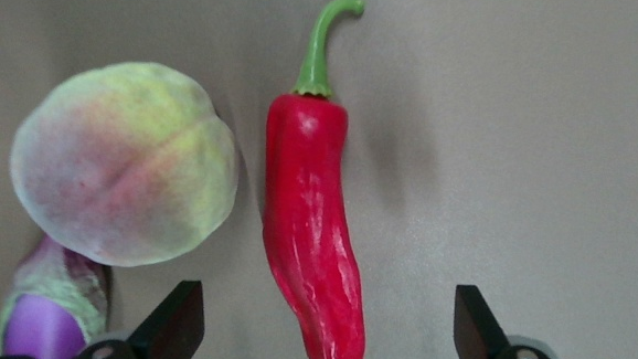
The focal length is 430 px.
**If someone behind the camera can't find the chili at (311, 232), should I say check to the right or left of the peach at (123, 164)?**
Right

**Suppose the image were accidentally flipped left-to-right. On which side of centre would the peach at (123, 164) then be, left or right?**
Right

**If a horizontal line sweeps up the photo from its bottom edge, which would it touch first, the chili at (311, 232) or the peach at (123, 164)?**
The chili

